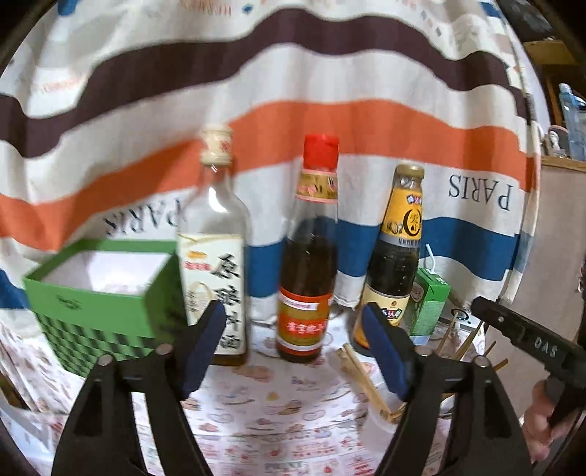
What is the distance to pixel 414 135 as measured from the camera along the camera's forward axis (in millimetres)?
215

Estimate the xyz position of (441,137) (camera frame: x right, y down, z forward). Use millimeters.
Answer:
(202, -145, 230)

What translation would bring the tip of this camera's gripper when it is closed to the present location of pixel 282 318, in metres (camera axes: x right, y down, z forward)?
(-0.010, 0.048, 0.114)

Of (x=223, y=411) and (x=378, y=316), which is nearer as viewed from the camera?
(x=378, y=316)

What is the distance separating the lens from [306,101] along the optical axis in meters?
0.208

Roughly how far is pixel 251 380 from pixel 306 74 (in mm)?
346

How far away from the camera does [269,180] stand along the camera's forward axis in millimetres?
211

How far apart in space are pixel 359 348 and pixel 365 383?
0.070m

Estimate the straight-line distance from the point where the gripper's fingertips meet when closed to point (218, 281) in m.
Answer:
0.096

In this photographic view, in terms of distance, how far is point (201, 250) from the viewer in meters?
0.188

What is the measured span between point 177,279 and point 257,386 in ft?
0.487

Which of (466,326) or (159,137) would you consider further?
(466,326)

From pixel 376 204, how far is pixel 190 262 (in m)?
0.199

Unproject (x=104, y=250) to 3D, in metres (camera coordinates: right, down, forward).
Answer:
(-0.258, 0.008, 0.232)

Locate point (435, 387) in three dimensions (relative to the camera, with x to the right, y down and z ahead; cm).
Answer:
(4.8, 4.8, 5.2)

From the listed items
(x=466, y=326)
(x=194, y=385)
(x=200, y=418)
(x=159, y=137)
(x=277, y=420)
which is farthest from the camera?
(x=466, y=326)

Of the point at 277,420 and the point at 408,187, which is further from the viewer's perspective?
the point at 277,420

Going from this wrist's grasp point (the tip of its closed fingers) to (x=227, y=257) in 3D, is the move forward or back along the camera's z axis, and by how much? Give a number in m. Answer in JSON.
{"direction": "forward", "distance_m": 0.064}

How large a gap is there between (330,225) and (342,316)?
18.8 centimetres

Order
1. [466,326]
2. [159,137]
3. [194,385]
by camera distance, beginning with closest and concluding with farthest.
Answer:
1. [194,385]
2. [159,137]
3. [466,326]

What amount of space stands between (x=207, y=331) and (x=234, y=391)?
18.2 cm

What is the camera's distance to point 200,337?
0.081m

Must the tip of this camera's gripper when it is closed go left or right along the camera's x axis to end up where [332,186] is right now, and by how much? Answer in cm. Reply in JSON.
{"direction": "right", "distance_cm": 3.8}

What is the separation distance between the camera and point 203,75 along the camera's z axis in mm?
193

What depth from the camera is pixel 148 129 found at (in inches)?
7.11

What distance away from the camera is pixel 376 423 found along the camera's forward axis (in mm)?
208

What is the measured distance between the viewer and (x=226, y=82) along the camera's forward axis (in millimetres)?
211
